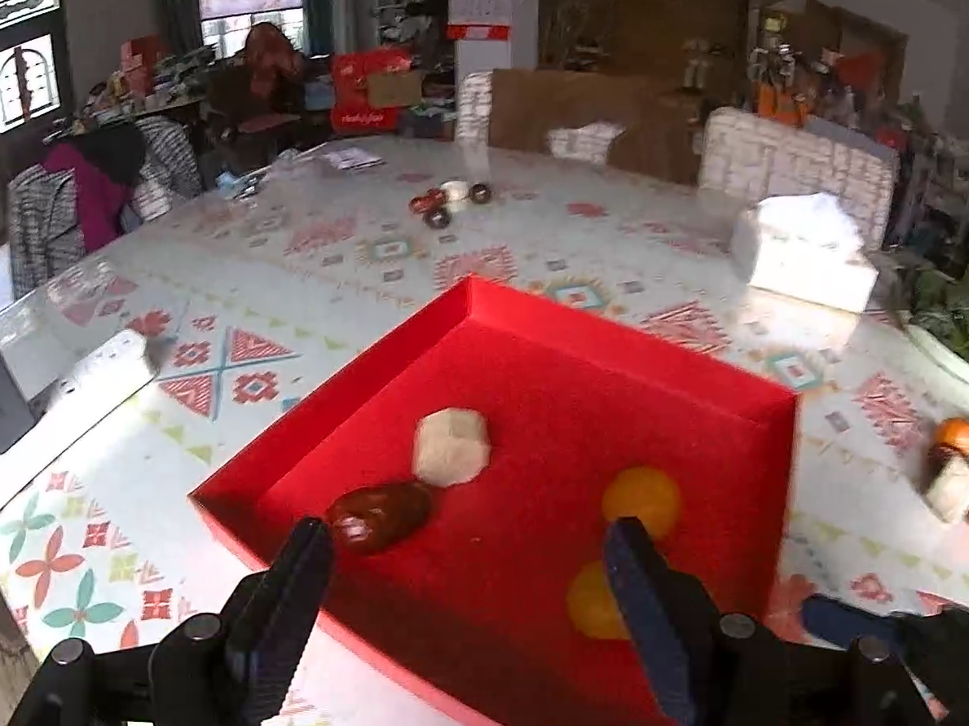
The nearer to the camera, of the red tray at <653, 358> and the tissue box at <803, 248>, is the red tray.
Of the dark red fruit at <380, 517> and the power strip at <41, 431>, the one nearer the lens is the dark red fruit.
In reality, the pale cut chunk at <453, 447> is 4 cm wide.
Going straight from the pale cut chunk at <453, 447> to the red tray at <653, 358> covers 14 cm.
